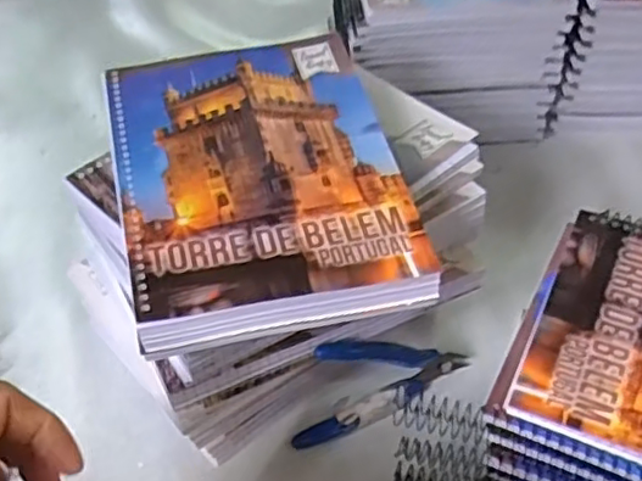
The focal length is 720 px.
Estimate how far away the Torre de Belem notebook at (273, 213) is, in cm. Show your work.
Edges: (120, 215), (399, 167)
Physical size parallel to the image plane ≈ 15.4 cm
Size in the image = √((399 − 120)² + (215 − 167)²) = 283 px
Distance = focal length × physical size ÷ size in the image = 720 × 15.4 ÷ 283 = 39.2 cm
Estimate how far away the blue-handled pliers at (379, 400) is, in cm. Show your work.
Edges: (291, 443), (468, 357)
Physical size parallel to the image plane ≈ 11.6 cm
Size in the image = √((468 − 291)² + (443 − 357)²) = 197 px
Distance = focal length × physical size ÷ size in the image = 720 × 11.6 ÷ 197 = 42.4 cm
